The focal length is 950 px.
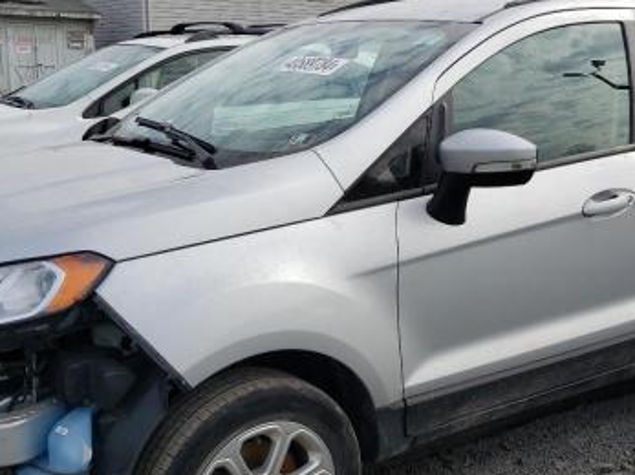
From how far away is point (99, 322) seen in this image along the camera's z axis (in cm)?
264

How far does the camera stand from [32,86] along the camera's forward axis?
836 centimetres

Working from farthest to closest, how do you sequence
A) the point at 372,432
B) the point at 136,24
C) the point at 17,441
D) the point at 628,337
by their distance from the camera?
the point at 136,24 → the point at 628,337 → the point at 372,432 → the point at 17,441

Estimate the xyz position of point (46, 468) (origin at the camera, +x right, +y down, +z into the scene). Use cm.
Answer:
(-75, 64, 262)

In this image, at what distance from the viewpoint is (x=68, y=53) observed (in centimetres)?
2823

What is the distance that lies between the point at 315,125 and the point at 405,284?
2.05ft

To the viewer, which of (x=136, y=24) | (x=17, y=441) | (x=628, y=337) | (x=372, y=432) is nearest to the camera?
(x=17, y=441)

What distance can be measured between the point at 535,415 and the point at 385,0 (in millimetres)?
1969

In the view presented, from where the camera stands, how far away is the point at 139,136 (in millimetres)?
3694

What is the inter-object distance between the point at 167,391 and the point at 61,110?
5069 mm

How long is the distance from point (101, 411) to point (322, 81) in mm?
1467

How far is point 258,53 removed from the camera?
13.4ft

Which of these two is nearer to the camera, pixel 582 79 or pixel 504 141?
pixel 504 141

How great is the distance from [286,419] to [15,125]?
5.01 meters

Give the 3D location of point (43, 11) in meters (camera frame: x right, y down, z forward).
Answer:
(-7.76, -6.38, 27.55)

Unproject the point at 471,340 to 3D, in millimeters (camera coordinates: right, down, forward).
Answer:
(528, 355, 3231)

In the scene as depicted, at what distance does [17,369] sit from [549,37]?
2213 millimetres

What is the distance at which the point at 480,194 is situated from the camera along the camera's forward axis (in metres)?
3.18

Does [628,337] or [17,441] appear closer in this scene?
[17,441]

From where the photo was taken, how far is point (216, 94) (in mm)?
3799

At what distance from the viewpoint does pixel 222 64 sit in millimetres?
4156

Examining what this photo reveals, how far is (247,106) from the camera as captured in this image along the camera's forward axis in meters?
3.53

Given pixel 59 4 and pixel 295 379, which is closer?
pixel 295 379
